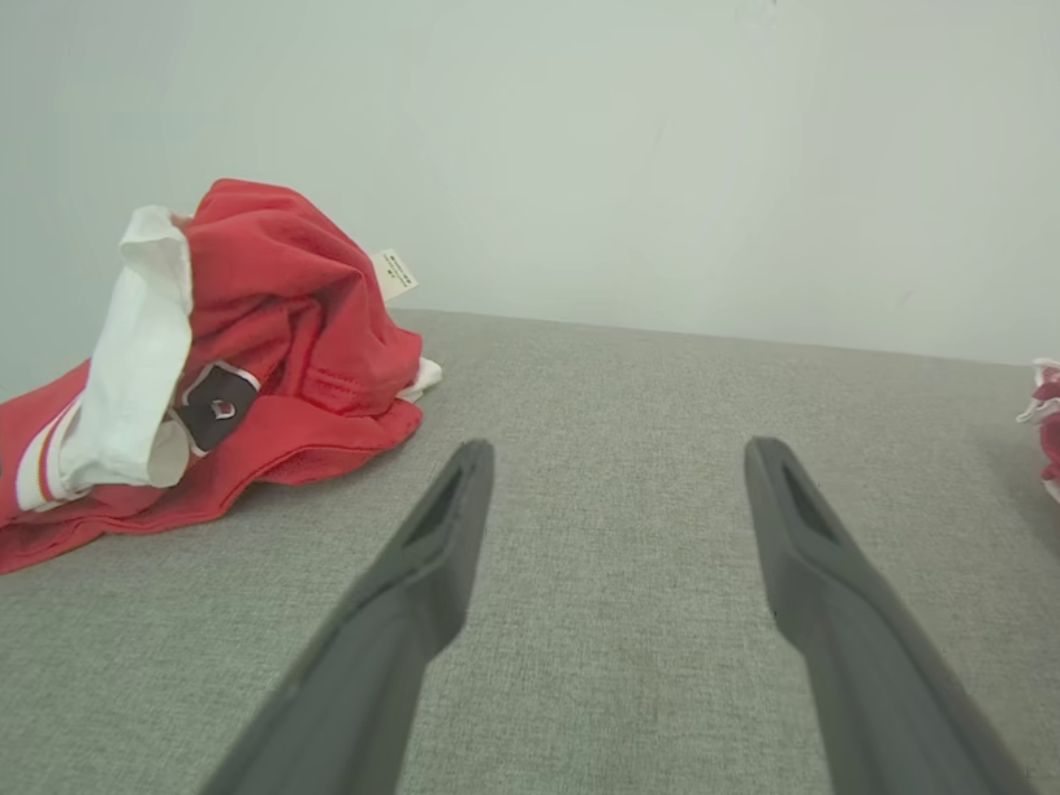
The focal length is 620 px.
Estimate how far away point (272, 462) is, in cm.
24.9
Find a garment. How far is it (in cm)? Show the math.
Position in the image: (249, 376)
Edges: (124, 236), (221, 514)
Size in the image = sqrt((221 - 124)**2 + (514 - 236)**2) = 294 px
Real size ~ 11.3 cm
Depth = focal length * real size / size in the image = 620 * 11.3 / 294 = 23.8 cm
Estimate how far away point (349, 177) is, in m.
0.582
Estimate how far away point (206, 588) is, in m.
0.234
